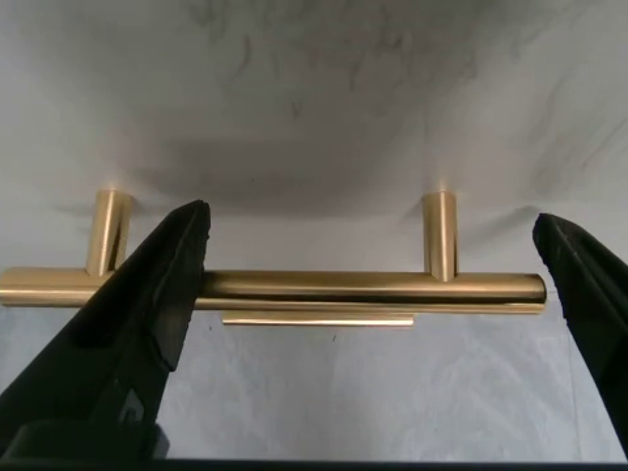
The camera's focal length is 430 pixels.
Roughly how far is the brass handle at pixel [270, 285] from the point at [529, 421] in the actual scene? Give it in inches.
Just about 19.5 in.
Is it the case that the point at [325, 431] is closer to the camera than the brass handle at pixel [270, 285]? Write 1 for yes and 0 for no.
0
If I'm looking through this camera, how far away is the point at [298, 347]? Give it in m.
0.523 m.
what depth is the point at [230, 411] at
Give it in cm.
Around 50.0 cm.
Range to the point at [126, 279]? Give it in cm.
It's about 9.6 cm away.
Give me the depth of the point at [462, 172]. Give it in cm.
Depth: 12.4 cm.
